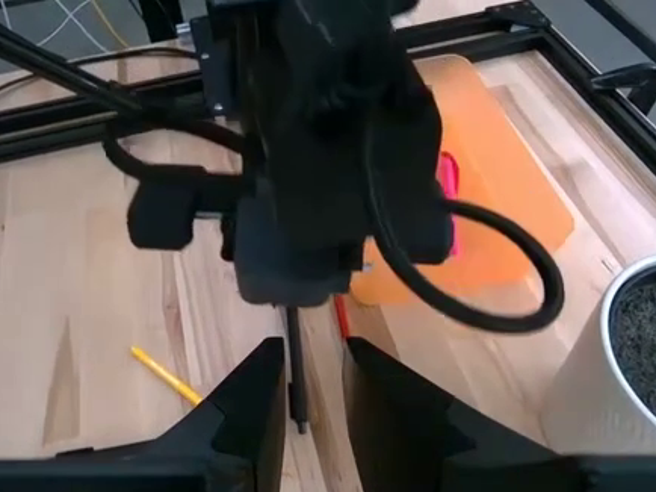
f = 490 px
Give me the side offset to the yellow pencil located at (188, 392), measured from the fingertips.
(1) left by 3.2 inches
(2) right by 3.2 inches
(1) left by 3.2 inches

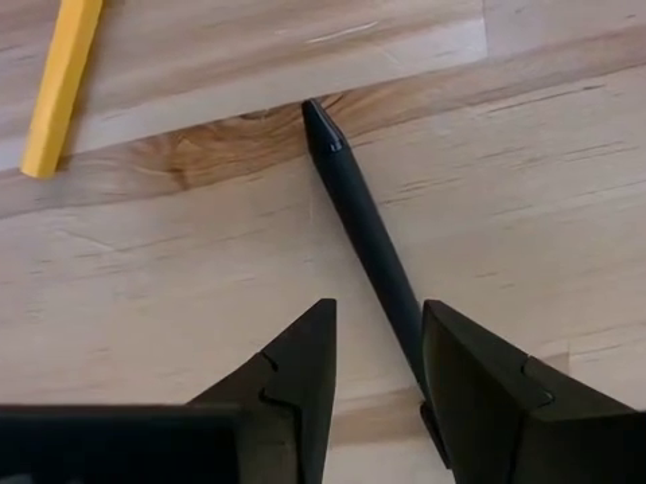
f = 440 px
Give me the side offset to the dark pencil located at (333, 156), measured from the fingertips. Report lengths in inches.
Left by 0.5 inches

